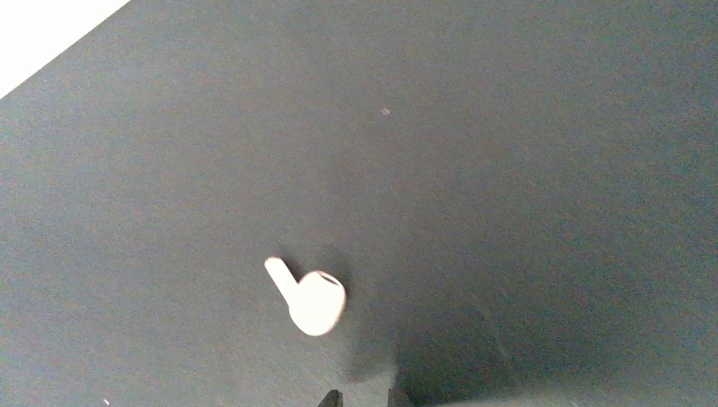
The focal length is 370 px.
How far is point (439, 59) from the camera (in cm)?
11.4
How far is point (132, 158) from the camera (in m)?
0.172
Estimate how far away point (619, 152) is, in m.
0.093
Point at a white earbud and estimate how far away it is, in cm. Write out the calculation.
Pixel: (315, 296)
Edges: (286, 301), (332, 277)
Size in the image = sqrt((332 - 286)**2 + (301 - 277)**2) = 52 px
True size ~ 1.9 cm
Distance from the camera = focal length * true size / size in the image = 370 * 1.9 / 52 = 13.5 cm
